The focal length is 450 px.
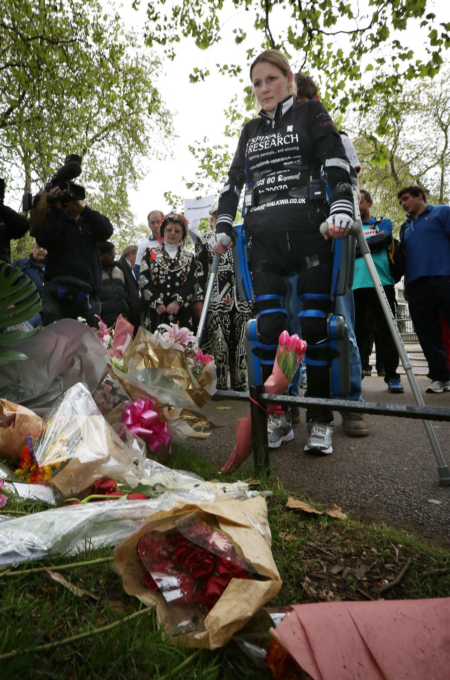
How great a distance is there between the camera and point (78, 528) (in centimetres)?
125

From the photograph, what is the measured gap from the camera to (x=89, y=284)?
3.82 meters

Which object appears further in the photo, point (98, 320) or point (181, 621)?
point (98, 320)

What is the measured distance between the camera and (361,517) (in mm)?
1770

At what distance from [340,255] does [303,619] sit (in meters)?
2.04

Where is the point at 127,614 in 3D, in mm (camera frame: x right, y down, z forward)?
(-224, 629, 1034)

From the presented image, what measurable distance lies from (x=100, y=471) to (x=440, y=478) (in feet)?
5.09

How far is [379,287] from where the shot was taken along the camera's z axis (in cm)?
266

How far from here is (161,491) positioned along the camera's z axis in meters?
1.61

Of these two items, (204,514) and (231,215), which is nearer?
(204,514)

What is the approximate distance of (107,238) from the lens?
13.0ft

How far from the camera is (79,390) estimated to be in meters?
1.93

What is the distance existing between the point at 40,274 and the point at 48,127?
287 inches

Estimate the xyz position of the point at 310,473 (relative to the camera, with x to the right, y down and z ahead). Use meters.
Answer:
(0.43, 0.67, 2.26)

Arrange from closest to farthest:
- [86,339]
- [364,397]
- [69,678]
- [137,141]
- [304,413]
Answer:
[69,678] < [86,339] < [304,413] < [364,397] < [137,141]

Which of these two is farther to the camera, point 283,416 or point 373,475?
point 283,416

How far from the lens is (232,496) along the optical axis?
1532 mm

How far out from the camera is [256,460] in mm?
2055

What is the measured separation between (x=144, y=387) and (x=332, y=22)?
205 inches

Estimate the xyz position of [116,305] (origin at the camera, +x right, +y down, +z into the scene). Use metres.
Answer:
(-1.31, -0.41, 5.44)

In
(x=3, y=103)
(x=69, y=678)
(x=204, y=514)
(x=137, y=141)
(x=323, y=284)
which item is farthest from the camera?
(x=137, y=141)

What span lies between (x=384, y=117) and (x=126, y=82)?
8445 millimetres

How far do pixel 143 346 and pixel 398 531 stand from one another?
4.43 ft
